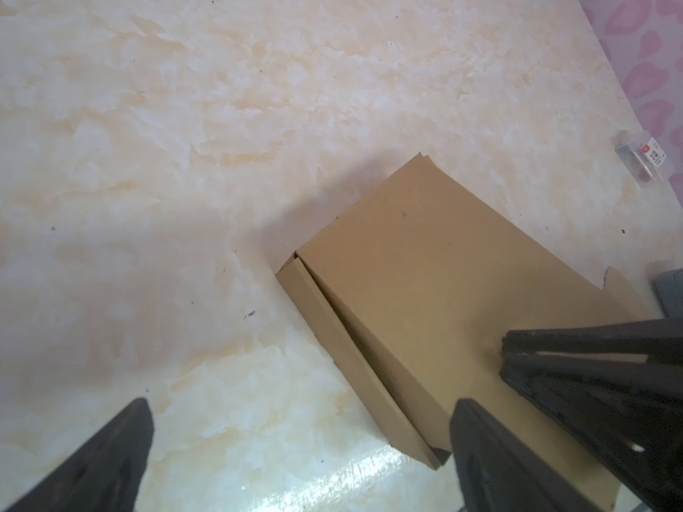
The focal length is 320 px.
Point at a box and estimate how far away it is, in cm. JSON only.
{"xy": [411, 284], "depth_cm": 20.2}
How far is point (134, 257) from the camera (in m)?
0.223
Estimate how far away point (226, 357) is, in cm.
22.3
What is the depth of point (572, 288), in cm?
21.1
